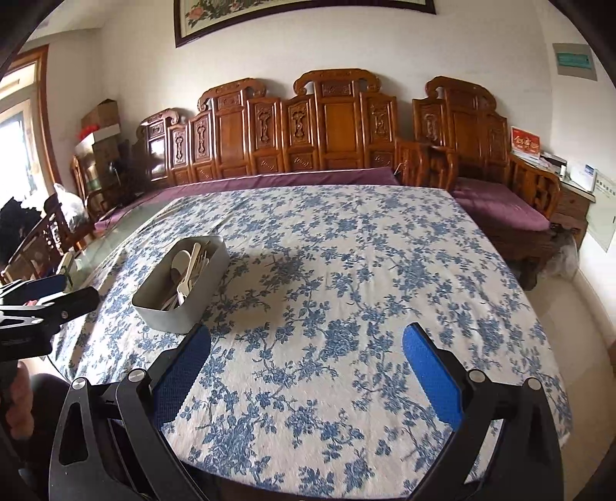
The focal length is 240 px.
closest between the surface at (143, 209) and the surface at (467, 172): the surface at (143, 209)
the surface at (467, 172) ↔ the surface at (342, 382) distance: 148.1cm
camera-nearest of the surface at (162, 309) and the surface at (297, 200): the surface at (162, 309)
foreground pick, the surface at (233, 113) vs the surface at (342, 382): the surface at (342, 382)
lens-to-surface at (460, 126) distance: 106.1cm
